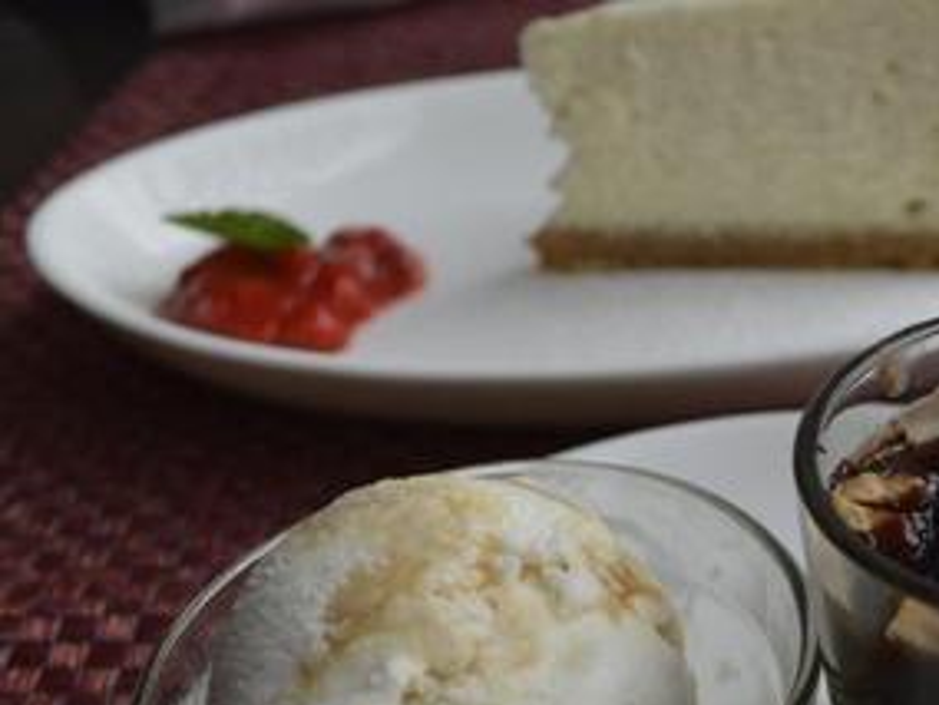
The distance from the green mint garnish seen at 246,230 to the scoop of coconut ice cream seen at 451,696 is 203 mm.
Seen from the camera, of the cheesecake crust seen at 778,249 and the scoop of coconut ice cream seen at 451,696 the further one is the cheesecake crust.
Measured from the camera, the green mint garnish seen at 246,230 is 491 mm away.
